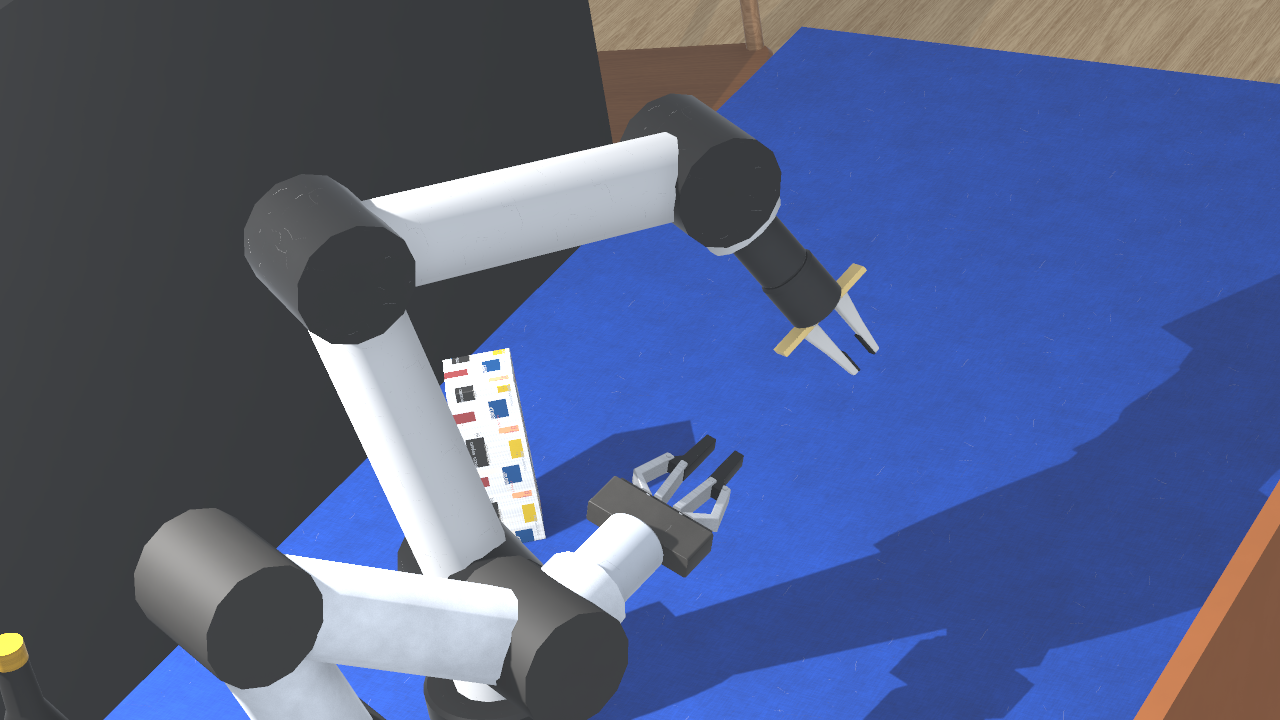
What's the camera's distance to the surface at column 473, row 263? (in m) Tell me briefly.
That's 2.45 m.
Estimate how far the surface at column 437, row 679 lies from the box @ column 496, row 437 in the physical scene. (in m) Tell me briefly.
0.27 m or so.
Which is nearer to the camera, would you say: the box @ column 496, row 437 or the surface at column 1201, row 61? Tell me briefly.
I'd say the box @ column 496, row 437.
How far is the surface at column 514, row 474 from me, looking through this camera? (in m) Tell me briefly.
Close to 2.86 m.
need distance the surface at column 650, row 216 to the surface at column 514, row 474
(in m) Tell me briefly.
Somewhere around 0.40 m.
